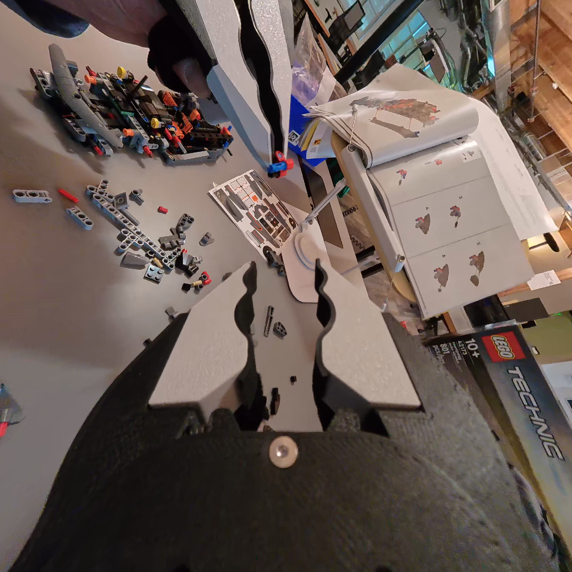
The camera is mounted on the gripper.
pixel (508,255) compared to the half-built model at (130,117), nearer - the half-built model at (130,117)
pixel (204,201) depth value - 36 centimeters
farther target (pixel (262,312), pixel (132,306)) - pixel (262,312)
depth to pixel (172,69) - 16 centimeters
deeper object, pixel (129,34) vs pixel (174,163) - pixel (174,163)
